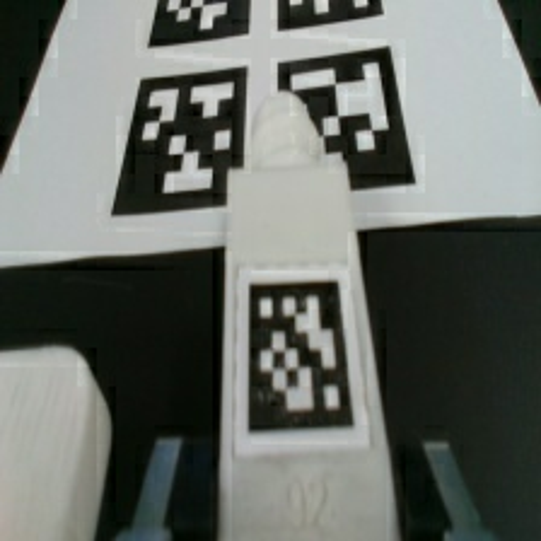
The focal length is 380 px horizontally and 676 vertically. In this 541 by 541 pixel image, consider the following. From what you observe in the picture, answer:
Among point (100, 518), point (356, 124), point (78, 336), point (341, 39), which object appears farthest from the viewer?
point (341, 39)

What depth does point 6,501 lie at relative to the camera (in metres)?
0.079

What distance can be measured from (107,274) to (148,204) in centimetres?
2.1

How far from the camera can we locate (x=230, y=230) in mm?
91

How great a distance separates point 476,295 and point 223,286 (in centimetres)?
7.7

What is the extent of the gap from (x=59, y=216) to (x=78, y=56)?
64mm

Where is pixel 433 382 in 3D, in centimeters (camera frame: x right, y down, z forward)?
(4.3, 1.8, 10.4)

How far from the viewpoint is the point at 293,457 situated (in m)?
0.069

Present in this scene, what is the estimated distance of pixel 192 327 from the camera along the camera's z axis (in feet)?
0.386

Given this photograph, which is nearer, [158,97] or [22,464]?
[22,464]

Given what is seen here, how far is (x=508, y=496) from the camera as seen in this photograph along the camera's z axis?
92 mm

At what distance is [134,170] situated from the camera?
0.487 ft

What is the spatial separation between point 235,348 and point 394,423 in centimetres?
4.8

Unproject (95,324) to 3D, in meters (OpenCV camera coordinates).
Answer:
(-0.057, 0.010, 0.121)

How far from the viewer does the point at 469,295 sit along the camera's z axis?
114mm

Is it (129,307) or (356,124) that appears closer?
(129,307)

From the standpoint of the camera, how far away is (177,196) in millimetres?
141

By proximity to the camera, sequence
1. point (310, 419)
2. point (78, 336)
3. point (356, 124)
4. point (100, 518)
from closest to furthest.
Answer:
1. point (310, 419)
2. point (100, 518)
3. point (78, 336)
4. point (356, 124)

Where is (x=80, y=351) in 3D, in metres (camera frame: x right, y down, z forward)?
(-0.059, 0.015, 0.117)

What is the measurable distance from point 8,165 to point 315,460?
0.497 ft

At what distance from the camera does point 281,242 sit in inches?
3.48
